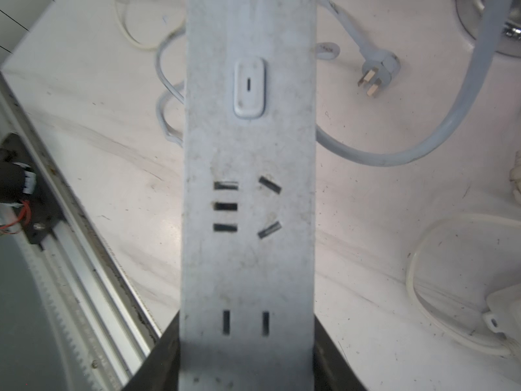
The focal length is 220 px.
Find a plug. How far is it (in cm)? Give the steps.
Pixel: (381, 67)
Endpoints: (365, 59), (389, 83)
Size in the image = sqrt((389 - 365)^2 + (83 - 59)^2) = 34 px
Physical size: about 4.0 cm
Depth = focal length * physical size / size in the image = 220 * 4.0 / 34 = 25.9 cm
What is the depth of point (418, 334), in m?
0.223
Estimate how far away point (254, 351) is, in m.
0.077
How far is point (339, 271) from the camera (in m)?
0.248
